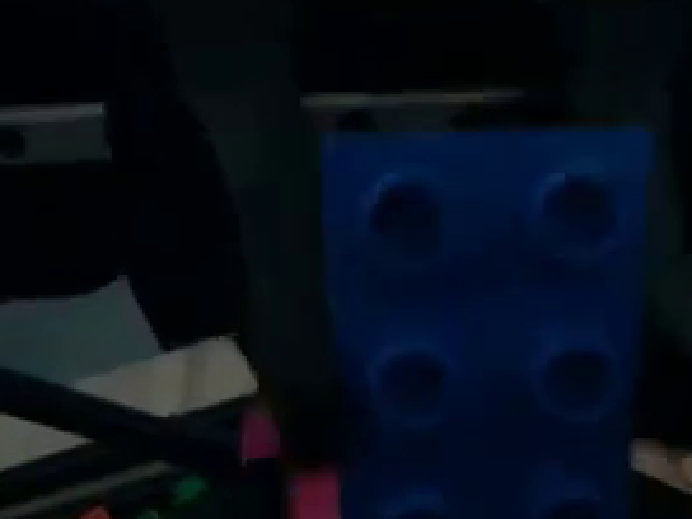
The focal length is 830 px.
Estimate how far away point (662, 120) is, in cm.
10.6
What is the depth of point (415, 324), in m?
0.083
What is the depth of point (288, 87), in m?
0.110
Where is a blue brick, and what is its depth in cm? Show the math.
Pixel: (482, 222)
Edges: (355, 423), (630, 418)
Apparent span = √((630 - 355)² + (423 - 418)²) = 275 px
Real span ≈ 2.8 cm
Distance from the camera = focal length × real span / apparent span = 830 × 2.8 / 275 = 8.5 cm
